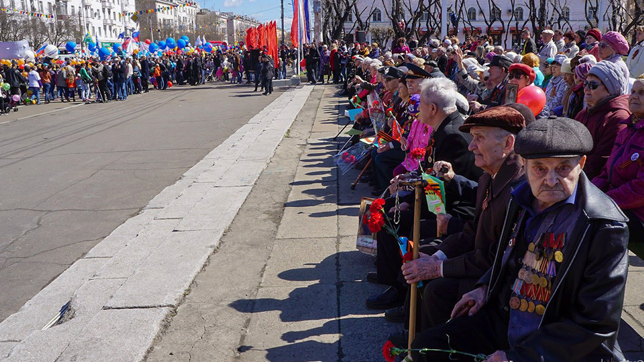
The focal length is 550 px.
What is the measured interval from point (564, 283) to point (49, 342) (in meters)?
3.12

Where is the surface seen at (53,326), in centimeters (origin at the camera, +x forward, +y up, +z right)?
(390, -104, -192)

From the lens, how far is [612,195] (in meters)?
3.46

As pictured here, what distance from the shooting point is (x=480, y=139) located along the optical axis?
3.04 meters

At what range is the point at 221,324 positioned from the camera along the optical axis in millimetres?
3761

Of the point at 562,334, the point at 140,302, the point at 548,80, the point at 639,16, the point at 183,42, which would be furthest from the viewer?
the point at 183,42

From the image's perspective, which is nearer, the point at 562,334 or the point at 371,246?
the point at 562,334

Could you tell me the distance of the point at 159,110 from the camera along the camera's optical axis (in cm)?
1976

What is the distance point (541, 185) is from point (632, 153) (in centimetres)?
176

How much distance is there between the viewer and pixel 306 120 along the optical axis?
1397cm

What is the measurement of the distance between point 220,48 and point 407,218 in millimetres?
46367

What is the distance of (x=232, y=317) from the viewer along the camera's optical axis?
3.86 meters

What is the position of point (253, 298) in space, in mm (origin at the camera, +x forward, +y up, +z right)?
(4145, -894, -522)

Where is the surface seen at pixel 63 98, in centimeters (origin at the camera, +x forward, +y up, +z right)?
(2604, 392, -1233)

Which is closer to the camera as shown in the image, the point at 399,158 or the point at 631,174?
the point at 631,174

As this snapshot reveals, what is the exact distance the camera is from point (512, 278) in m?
2.39

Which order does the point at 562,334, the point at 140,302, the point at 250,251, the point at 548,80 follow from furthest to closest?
the point at 548,80, the point at 250,251, the point at 140,302, the point at 562,334

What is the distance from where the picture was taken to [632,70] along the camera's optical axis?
896 cm

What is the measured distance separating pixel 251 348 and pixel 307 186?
161 inches

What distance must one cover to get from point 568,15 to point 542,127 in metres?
70.4

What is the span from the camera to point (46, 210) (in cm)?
725

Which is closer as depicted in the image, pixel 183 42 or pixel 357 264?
pixel 357 264

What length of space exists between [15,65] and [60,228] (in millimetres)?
20275
